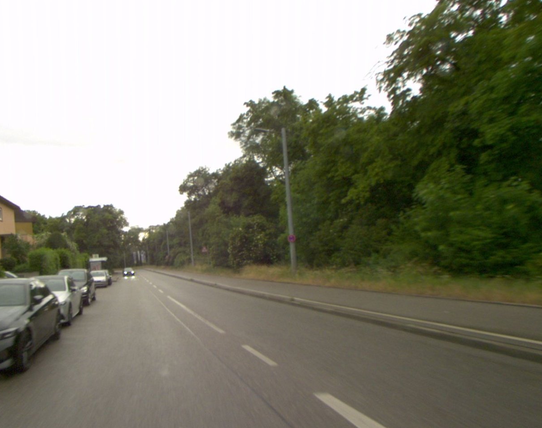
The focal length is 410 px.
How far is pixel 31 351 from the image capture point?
573 centimetres

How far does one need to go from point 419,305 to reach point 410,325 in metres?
2.83

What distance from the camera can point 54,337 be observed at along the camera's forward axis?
310 inches

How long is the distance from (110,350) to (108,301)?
11906 mm

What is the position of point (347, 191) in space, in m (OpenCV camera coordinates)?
(3.81, -1.09, 24.17)

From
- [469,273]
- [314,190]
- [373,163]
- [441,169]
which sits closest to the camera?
[469,273]

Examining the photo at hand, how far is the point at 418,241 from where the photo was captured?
1809 centimetres

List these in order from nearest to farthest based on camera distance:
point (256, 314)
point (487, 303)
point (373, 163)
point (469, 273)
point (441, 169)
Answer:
point (487, 303), point (256, 314), point (469, 273), point (441, 169), point (373, 163)

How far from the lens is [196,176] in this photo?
7900cm

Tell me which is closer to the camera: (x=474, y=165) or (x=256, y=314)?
(x=256, y=314)

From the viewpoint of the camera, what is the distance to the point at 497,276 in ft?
47.0

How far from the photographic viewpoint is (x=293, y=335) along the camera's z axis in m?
9.01

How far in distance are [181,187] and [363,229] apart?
200 feet

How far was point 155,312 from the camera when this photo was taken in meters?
13.5

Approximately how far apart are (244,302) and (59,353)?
9.91 metres

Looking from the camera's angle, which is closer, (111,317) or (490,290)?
(490,290)

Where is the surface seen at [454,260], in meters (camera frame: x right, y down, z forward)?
(5.81, 1.65, 15.24)

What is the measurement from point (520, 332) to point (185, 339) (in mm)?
6218

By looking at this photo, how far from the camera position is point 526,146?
20028mm

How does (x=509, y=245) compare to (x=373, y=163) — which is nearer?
(x=509, y=245)

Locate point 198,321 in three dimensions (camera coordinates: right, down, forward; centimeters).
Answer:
(-211, 306, 1134)

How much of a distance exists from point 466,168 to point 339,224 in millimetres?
6062

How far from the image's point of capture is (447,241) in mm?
15573
